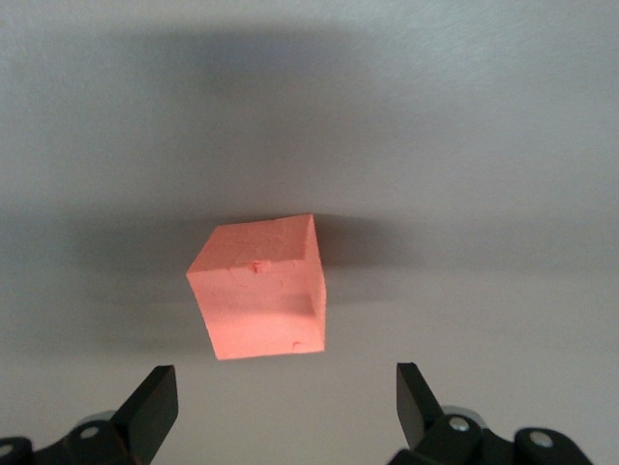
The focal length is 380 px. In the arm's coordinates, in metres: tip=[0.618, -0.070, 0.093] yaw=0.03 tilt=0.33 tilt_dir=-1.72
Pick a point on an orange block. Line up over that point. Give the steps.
Orange block: pixel (260, 289)
Spot straight below the gripper: (295, 309)
Offset right in the picture ≈ -0.019 m
Offset up in the picture ≈ 0.013 m
Picture right, in the arm's axes = (cos(yaw), sin(yaw)) = (cos(0.03), sin(0.03)) = (1.000, 0.030)
Picture up, in the arm's axes = (-sin(yaw), cos(yaw)) = (-0.030, 1.000)
Move = offset right × picture right + offset up × picture up = -0.019 × (1.000, 0.030) + 0.013 × (-0.030, 1.000) = (-0.019, 0.012) m
Target = tip + move = (0.618, -0.070) + (-0.019, 0.012) = (0.599, -0.058) m
Distance to move = √((-0.019)² + 0.012²) = 0.022 m
Lined up before the move (within 0.02 m)? 0.022 ≥ 0.02, so no
